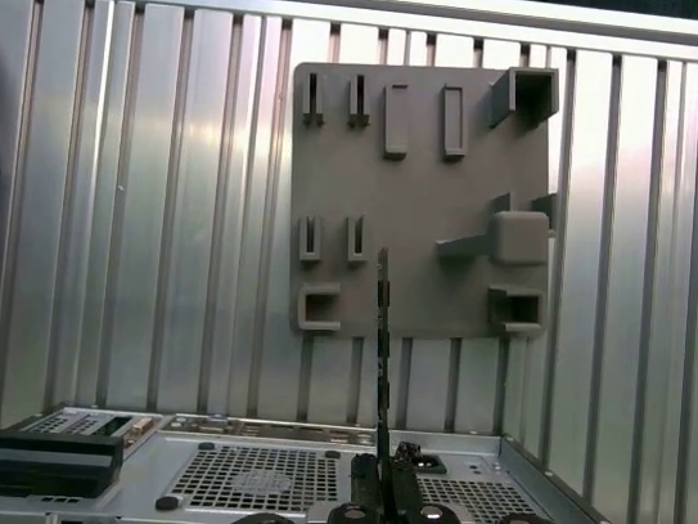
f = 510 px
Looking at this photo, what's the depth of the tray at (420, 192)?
The depth of the tray at (420, 192) is 406 millimeters.
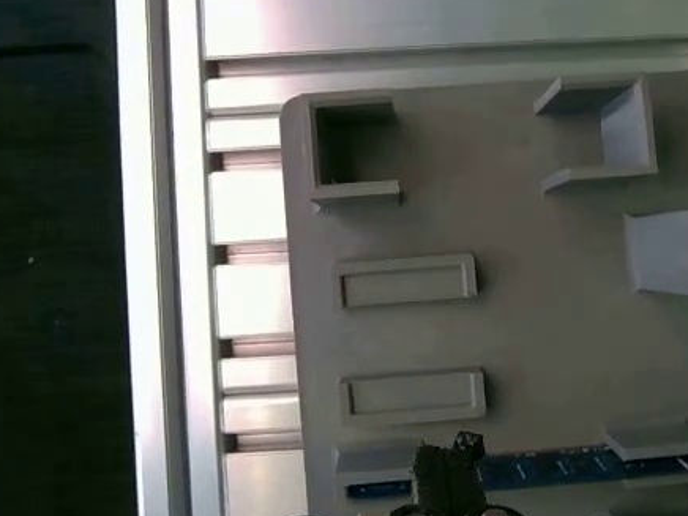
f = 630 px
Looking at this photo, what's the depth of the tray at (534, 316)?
The depth of the tray at (534, 316) is 255 millimeters.
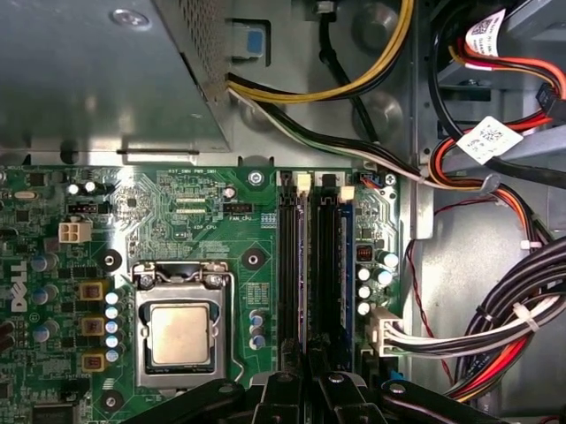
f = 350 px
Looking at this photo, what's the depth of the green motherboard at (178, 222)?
The depth of the green motherboard at (178, 222) is 184 millimeters.
